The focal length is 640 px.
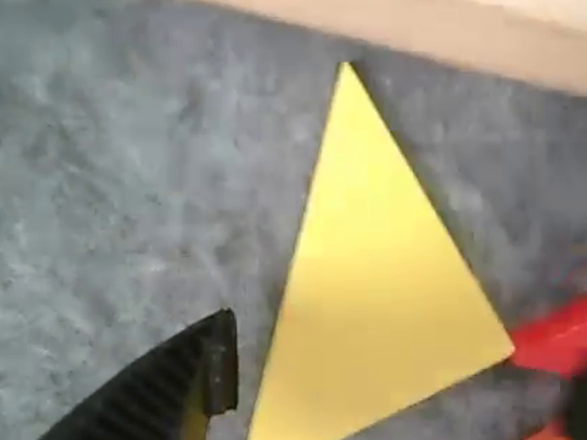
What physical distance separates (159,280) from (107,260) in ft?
0.039

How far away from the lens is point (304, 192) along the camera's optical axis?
134 mm

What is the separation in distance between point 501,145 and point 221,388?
74 millimetres

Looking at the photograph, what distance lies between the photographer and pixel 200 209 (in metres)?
0.134

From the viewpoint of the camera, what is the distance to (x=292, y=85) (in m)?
0.127

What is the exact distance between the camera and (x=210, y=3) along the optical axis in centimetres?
12.1

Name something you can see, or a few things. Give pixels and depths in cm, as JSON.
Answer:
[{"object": "yellow triangle", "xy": [369, 276], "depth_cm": 14.0}]

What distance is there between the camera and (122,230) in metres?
0.135

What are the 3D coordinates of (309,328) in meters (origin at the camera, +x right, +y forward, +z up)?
(0.004, 0.144, -0.024)

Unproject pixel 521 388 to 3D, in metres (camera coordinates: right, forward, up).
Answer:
(0.054, 0.157, -0.040)

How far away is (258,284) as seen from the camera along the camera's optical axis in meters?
0.141

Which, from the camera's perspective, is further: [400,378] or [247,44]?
[400,378]

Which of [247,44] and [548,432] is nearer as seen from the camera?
[247,44]

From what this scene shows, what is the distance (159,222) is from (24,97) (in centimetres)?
3.6

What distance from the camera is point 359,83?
4.91 inches

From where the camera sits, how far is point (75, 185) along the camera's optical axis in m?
0.131

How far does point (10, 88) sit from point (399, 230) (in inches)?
3.26
